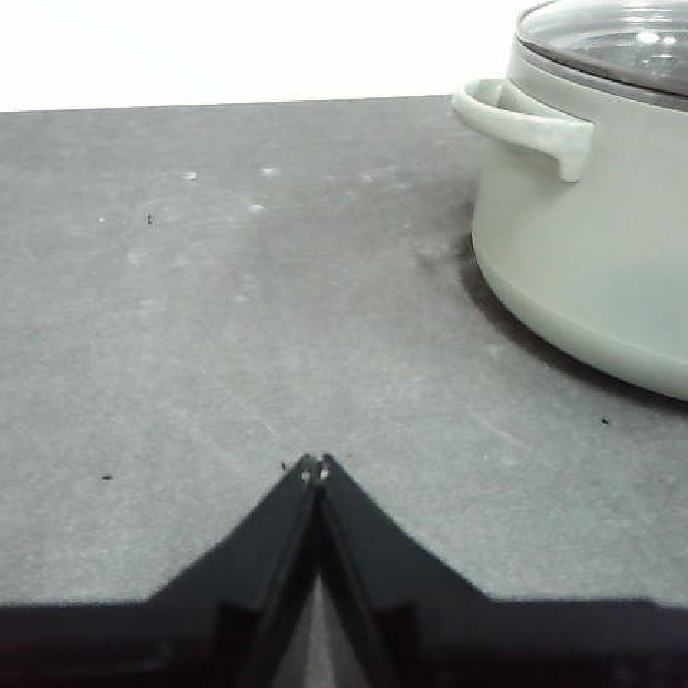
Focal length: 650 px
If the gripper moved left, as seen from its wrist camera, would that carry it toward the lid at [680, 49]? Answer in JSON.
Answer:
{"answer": "no"}
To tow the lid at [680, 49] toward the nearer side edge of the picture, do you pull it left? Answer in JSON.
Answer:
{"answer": "no"}
